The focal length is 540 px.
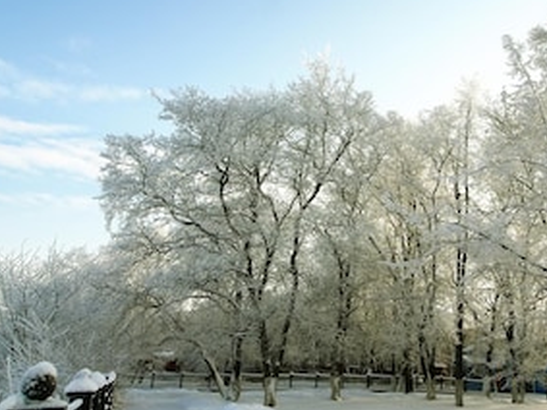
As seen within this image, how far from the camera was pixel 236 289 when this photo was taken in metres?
21.1

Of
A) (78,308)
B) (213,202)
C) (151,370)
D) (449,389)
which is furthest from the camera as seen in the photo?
(449,389)

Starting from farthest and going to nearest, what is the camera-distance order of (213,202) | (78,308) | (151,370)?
(151,370) → (213,202) → (78,308)

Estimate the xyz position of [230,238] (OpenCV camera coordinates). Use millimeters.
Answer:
(-1499, 1292, 20972)

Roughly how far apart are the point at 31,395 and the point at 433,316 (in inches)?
817

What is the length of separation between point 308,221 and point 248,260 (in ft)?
10.5

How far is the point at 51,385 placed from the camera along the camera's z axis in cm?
368

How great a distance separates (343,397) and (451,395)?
6.66m

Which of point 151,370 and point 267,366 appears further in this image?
point 151,370

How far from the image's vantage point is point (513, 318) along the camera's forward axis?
18633 mm

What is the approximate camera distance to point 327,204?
2415cm

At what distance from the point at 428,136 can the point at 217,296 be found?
11.8 meters

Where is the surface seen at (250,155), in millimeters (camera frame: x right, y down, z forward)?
(-793, -1911, 21465)

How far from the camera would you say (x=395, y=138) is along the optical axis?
2487 cm

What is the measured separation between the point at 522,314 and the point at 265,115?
12127 mm

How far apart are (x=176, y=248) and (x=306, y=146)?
6.61 meters

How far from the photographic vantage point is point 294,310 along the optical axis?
21.5m

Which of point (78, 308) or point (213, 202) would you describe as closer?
point (78, 308)

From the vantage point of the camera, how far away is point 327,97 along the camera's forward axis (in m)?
23.0

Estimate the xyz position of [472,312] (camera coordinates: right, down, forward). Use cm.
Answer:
(830, 446, 2156)

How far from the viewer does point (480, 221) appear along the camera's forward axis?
1217 centimetres

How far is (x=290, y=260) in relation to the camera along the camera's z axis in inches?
885

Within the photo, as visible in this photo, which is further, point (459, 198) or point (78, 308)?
point (459, 198)
